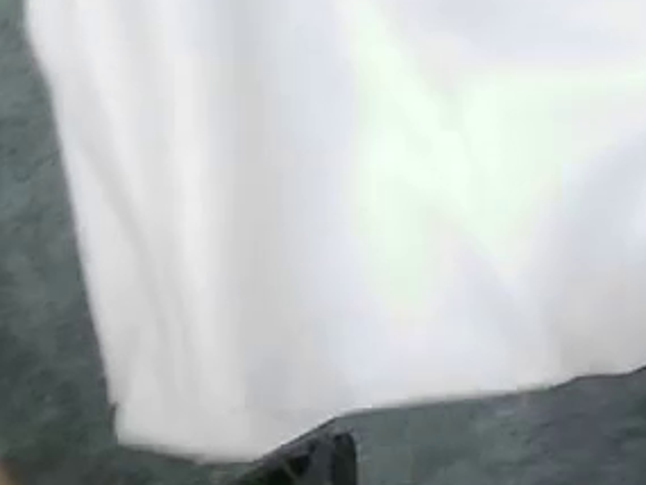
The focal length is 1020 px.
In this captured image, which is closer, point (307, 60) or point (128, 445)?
point (307, 60)

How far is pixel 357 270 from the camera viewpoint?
22.5 centimetres

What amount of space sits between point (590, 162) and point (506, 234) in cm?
2.4

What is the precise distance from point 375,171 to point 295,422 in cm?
6.3

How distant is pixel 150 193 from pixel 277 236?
28 millimetres

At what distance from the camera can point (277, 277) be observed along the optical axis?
22.7 centimetres

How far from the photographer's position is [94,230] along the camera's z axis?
0.23 meters

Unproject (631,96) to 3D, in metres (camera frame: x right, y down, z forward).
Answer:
(0.064, -0.031, 0.210)

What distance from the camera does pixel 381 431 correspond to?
0.783 feet

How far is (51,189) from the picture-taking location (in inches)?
8.74

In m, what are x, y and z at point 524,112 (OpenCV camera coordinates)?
(0.042, -0.027, 0.212)

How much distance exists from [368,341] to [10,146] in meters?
0.09

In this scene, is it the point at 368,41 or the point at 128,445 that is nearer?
the point at 368,41

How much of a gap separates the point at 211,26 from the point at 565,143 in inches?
3.01

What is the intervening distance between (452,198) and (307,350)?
48 millimetres

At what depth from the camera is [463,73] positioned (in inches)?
8.28

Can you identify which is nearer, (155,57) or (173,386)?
(155,57)

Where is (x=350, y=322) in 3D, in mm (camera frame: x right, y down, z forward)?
(6, 18, 230)

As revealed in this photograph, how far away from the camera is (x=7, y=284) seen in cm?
22.9

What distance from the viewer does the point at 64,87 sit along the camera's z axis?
0.21 m

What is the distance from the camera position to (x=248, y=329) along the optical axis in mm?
231
